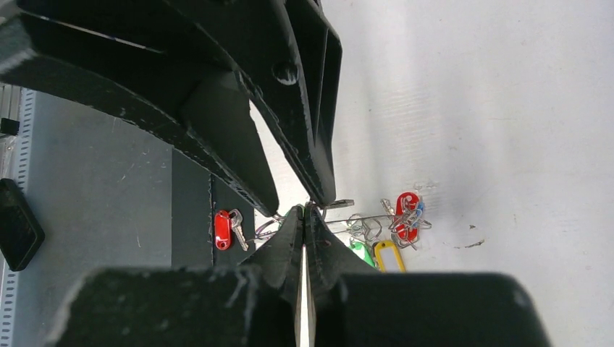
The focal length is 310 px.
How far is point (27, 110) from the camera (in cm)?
58.1
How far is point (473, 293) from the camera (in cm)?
3.2
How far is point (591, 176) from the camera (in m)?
0.265
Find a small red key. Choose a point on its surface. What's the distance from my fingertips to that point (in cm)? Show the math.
Where the fingertips would meet: at (304, 213), depth ≈ 14.9 cm
Small red key: at (222, 223), depth ≈ 38.6 cm
Ahead = object depth − fingertip depth = 38.6 − 14.9 = 23.7 cm
Right of the fingertips ≈ -10.4 cm
Down from the fingertips ≈ 4.1 cm
Total distance = √(ahead² + right² + down²) = √(23.7² + (-10.4)² + 4.1²) = 26.2 cm
